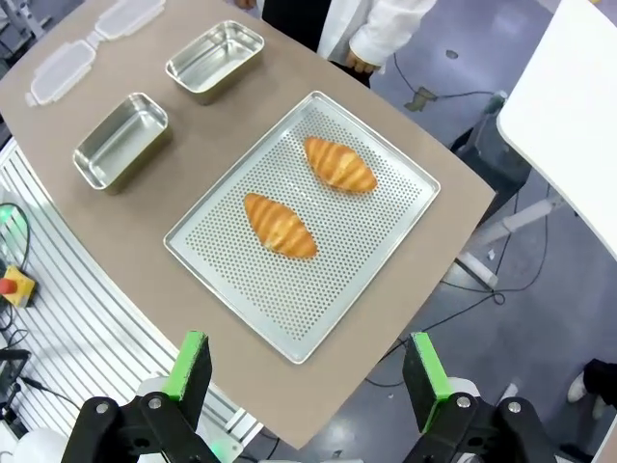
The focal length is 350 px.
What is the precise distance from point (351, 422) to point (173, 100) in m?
1.32

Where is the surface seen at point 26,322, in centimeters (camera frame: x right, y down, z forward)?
(-69.8, 20.8, 63.9)

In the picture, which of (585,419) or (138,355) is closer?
(138,355)

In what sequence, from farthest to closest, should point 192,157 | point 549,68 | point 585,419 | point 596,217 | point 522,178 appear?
point 585,419, point 522,178, point 549,68, point 596,217, point 192,157

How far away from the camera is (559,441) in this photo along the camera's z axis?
131.5cm

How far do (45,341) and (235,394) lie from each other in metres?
0.52

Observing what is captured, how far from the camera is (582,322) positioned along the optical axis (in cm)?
147.7

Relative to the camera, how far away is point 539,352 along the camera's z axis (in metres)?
1.43

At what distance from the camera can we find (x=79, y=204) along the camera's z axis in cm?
57.2

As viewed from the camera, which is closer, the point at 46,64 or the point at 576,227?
the point at 46,64

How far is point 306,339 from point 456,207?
36.1 cm

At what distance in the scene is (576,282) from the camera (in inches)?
60.15

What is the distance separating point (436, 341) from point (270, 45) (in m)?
1.31

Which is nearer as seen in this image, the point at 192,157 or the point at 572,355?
the point at 192,157

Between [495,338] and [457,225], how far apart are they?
113.6cm

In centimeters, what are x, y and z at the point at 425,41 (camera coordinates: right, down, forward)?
(71.5, -120.9, 184.3)

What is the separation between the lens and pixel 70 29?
682 millimetres

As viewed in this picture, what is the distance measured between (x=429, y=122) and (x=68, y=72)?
1627 millimetres

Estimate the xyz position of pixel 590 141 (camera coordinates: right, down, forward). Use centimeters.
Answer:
(75.6, -26.0, 69.7)

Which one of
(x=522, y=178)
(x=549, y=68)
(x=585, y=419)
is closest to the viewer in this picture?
(x=549, y=68)

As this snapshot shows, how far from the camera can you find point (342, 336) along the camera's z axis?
550 millimetres

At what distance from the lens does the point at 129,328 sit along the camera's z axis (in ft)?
2.18

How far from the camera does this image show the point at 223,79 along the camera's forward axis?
593mm
